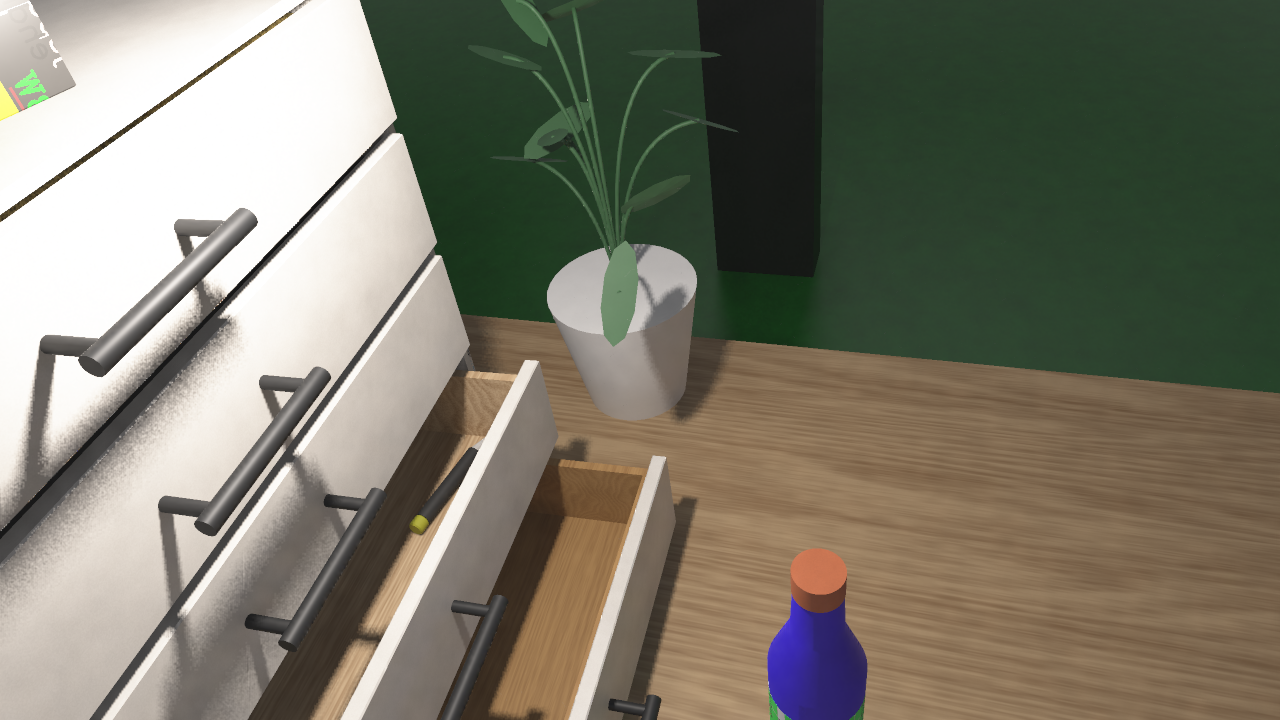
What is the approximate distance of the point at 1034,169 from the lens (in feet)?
7.916

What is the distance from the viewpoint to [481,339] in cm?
104.6

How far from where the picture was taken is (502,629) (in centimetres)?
73.0

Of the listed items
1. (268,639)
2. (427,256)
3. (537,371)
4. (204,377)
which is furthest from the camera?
(537,371)

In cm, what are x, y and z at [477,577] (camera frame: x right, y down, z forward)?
(-11.4, 15.2, 61.7)

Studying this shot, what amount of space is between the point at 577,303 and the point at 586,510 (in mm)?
198

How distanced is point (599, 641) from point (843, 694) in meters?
0.178

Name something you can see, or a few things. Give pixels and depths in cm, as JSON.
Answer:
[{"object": "bottle", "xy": [817, 647], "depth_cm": 49.7}]

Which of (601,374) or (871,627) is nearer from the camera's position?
(871,627)

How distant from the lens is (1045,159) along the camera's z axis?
2.445 metres

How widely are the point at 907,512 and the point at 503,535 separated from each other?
362 mm

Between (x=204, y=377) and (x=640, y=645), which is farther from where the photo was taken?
(x=640, y=645)

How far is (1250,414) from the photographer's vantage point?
819mm

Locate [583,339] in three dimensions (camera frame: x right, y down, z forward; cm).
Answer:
(-5.3, -1.9, 82.8)

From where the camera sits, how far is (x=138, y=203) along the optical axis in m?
0.386

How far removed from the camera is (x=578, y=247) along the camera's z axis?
2393 mm

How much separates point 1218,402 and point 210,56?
88.0 centimetres

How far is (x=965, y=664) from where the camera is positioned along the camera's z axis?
669 mm
